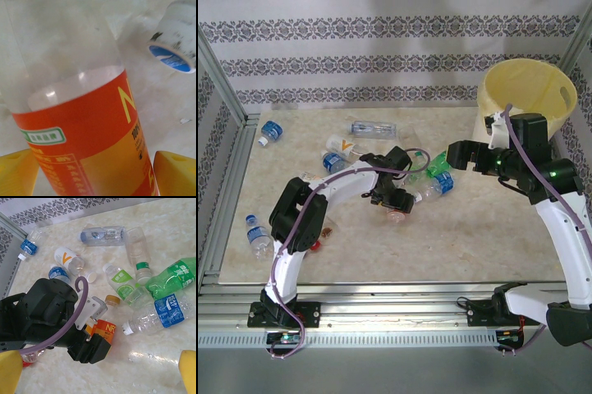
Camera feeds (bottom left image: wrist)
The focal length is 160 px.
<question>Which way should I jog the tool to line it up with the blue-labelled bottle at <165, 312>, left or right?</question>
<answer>right</answer>
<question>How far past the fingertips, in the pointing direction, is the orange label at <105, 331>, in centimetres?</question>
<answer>25.4</answer>
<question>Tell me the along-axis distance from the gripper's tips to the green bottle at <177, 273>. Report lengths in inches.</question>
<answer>10.7</answer>
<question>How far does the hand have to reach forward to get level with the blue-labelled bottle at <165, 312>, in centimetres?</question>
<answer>22.1</answer>
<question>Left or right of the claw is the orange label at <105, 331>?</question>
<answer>right</answer>
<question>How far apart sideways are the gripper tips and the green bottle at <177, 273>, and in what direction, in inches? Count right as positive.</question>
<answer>+6.8</answer>
